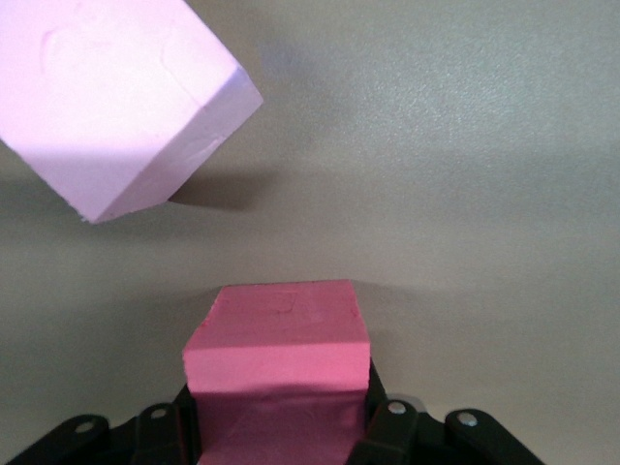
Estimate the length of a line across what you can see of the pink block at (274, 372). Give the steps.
Physical size ~ 5.7 cm
Edge pixels: (186, 372), (368, 372)
Apparent size = 368 - 186 = 182 px
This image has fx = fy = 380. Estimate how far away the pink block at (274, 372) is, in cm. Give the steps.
Depth = focal length * physical size / apparent size = 380 * 5.7 / 182 = 11.9 cm
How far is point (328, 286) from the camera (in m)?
0.17
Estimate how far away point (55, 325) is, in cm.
17.8
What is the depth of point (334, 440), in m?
0.12
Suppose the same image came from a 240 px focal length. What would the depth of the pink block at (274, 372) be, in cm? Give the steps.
Depth = focal length * physical size / apparent size = 240 * 5.7 / 182 = 7.5 cm
